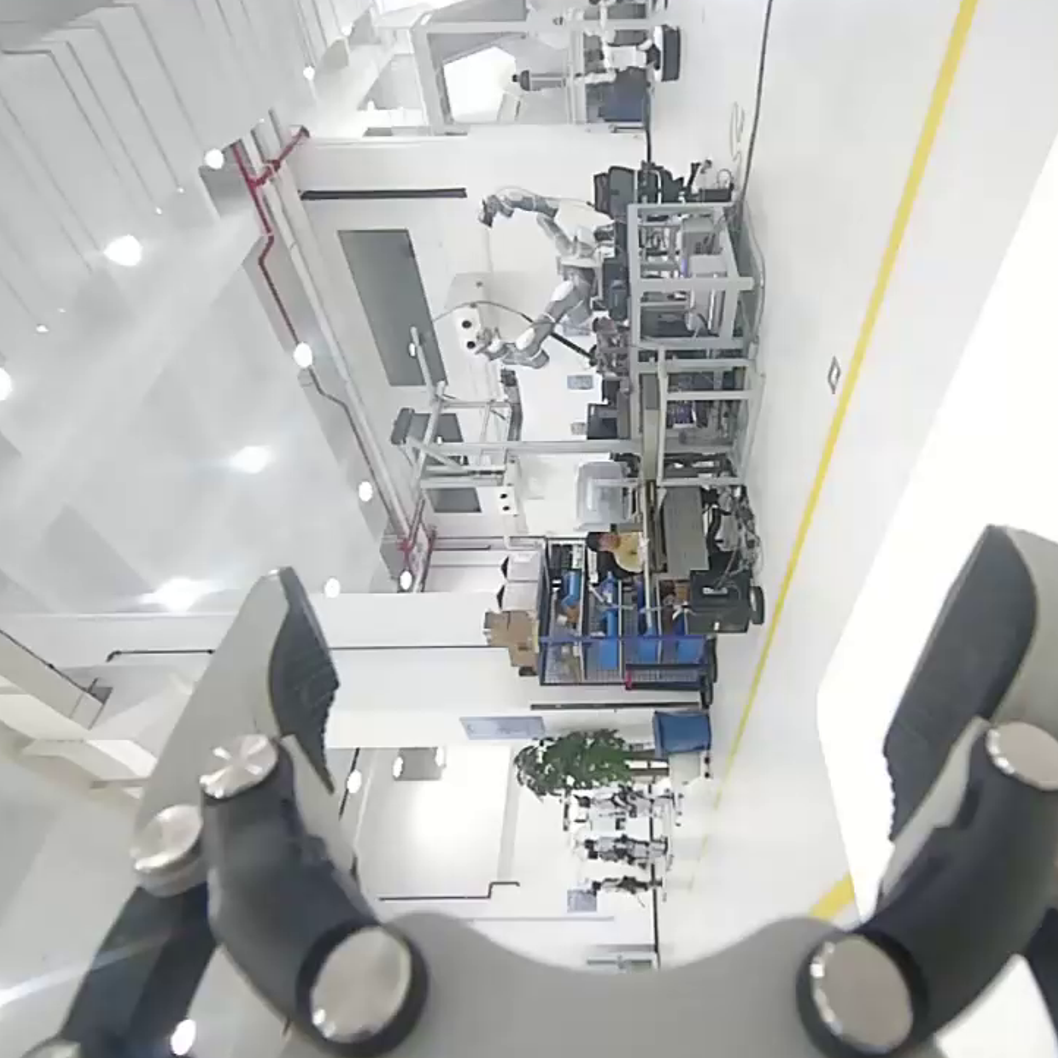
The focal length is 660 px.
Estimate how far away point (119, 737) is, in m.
4.58
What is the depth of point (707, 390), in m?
4.16
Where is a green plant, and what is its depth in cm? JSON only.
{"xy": [578, 761], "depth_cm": 597.8}
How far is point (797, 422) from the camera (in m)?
3.28
